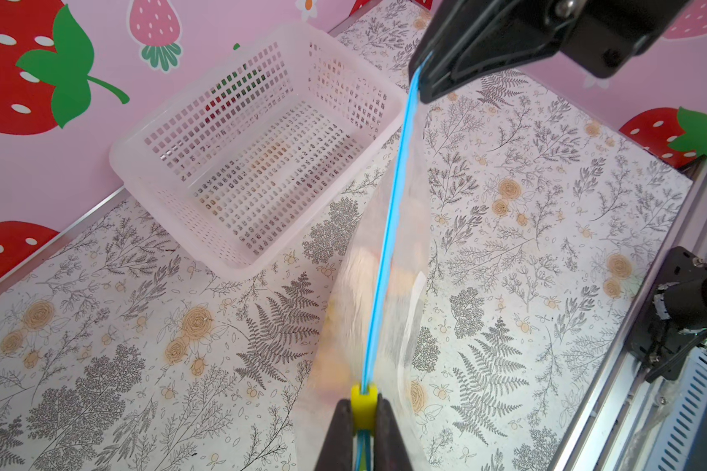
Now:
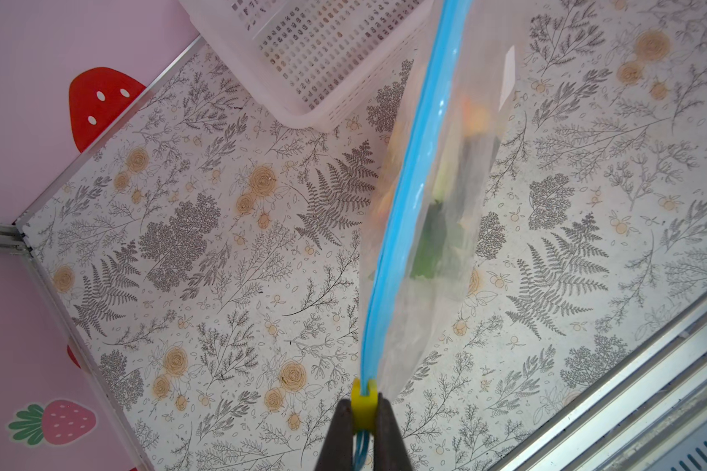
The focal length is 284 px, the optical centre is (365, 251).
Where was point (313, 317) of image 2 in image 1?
out of view
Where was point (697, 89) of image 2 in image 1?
[545, 217]
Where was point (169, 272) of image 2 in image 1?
[69, 451]
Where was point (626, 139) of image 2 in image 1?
[510, 255]
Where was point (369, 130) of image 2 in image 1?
[306, 263]
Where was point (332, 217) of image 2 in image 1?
[275, 352]
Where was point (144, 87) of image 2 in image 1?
[57, 232]
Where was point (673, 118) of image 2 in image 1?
[536, 238]
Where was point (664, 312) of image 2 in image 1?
[574, 396]
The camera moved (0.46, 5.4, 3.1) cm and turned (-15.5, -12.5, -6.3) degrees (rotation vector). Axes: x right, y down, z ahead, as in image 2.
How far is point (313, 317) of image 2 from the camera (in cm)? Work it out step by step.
Match in image 1: out of view, so can't triangulate
Depth by eye ≈ 39.4 cm
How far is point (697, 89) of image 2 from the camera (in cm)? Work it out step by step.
Match in image 1: (545, 217)
Lens distortion: small, but non-square pixels can throw off triangulation
Depth by eye ≈ 34.4 cm
